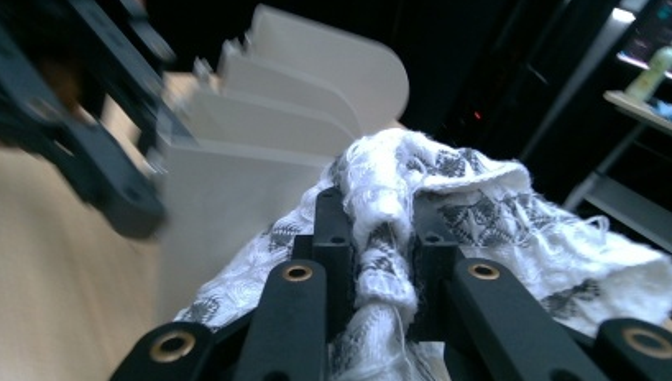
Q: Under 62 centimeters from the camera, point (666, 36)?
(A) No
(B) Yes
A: (A)
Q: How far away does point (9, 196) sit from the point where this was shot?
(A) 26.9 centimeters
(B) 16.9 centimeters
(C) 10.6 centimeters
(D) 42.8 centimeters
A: (A)
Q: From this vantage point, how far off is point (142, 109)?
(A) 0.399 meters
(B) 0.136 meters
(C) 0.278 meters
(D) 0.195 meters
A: (B)
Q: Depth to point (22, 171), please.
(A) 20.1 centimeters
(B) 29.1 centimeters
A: (B)
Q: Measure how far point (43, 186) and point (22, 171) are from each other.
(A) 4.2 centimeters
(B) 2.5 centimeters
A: (B)
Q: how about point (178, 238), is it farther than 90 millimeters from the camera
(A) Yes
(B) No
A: (A)
